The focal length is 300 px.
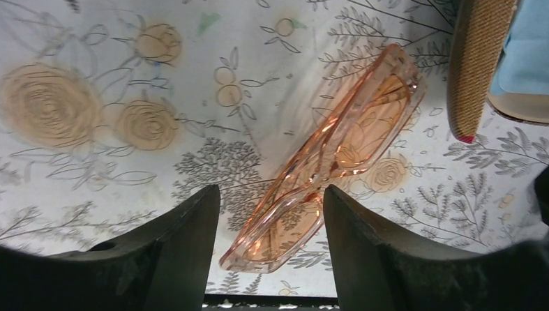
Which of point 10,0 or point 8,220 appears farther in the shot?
point 8,220

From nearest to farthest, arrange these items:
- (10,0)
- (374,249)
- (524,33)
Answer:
(374,249)
(10,0)
(524,33)

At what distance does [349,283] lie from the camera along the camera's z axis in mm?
102

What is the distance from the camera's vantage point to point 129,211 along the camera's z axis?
0.546ft

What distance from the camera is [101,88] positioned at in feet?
0.444

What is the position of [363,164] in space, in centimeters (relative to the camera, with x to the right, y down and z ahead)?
(5.5, 0.6, 18.8)

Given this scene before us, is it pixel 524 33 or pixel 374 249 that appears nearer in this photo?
pixel 374 249

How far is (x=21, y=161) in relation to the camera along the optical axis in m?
0.142

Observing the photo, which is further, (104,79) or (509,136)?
(509,136)

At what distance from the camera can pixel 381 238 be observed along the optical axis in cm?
8.3

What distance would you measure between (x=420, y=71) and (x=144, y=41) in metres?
0.144

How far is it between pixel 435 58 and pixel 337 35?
0.201 feet

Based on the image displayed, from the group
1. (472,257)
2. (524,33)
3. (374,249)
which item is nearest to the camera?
(472,257)

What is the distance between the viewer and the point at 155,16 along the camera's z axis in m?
0.128

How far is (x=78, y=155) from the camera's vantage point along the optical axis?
146 mm

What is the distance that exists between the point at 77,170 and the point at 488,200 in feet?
0.918

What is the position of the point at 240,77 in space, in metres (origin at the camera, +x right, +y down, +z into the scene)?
(-0.017, -0.038, 0.148)

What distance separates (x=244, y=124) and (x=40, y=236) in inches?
4.99

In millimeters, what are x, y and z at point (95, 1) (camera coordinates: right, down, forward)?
(-72, -63, 120)

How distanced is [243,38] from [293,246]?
0.443ft

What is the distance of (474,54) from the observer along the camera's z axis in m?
0.120

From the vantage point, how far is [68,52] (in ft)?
0.413
